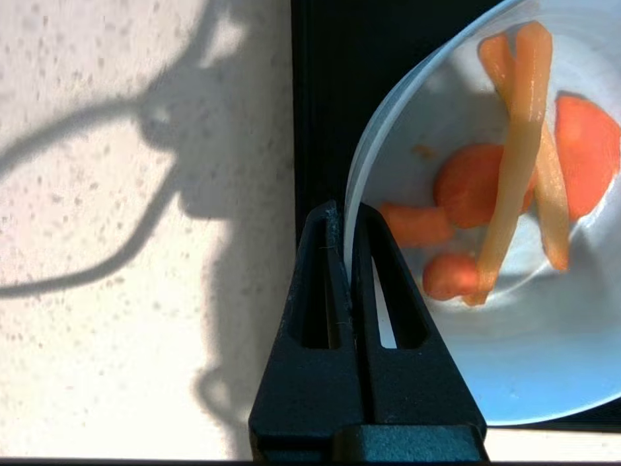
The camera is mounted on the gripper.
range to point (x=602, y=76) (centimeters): 13.4
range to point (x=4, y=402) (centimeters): 22.8
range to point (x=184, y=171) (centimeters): 16.8
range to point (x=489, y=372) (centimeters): 15.6
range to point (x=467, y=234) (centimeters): 15.7
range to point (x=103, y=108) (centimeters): 15.8
